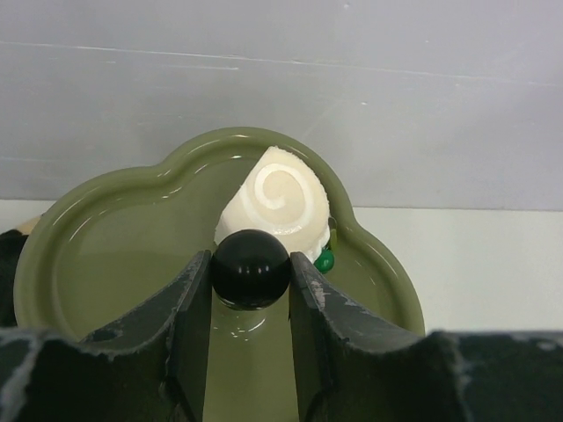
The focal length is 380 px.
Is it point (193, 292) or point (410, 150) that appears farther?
point (410, 150)

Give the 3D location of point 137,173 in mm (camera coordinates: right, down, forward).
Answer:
(-77, -20, 199)

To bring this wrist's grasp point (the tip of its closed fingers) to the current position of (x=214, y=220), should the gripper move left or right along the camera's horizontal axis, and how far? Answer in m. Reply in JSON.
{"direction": "left", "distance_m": 0.026}

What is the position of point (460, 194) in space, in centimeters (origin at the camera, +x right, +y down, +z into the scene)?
(23.2, -2.1, 51.0)

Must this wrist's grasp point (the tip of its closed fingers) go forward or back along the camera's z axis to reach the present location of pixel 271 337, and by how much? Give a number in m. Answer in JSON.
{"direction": "forward", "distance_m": 0.046}

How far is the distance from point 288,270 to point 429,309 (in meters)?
0.398

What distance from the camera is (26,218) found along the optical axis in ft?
1.381

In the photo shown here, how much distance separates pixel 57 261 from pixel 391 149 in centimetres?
32.4

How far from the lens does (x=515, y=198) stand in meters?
0.531

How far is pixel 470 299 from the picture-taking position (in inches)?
19.46

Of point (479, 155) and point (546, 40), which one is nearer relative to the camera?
point (546, 40)

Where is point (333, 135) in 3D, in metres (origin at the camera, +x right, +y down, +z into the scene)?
(0.049, -0.072, 0.370)

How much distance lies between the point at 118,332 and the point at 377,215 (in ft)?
1.558

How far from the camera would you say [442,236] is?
1.726 feet

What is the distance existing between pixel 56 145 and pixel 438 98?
35.0cm

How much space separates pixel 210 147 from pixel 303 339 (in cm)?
13.4

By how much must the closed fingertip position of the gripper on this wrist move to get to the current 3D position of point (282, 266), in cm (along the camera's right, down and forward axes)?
(1.2, 0.0, -1.5)

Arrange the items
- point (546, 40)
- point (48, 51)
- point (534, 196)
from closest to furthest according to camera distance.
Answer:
1. point (48, 51)
2. point (546, 40)
3. point (534, 196)

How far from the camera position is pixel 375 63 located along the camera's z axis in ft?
0.958

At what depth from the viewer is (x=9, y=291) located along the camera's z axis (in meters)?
0.324

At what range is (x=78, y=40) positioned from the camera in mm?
247

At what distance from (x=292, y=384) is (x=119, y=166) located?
0.297m

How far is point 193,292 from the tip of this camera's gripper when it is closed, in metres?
0.050

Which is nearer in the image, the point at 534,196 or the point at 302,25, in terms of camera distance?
the point at 302,25

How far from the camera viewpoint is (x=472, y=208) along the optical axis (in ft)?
1.817

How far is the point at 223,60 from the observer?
0.275 meters

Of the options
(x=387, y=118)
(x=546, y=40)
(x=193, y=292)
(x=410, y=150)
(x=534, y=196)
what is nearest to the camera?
(x=193, y=292)
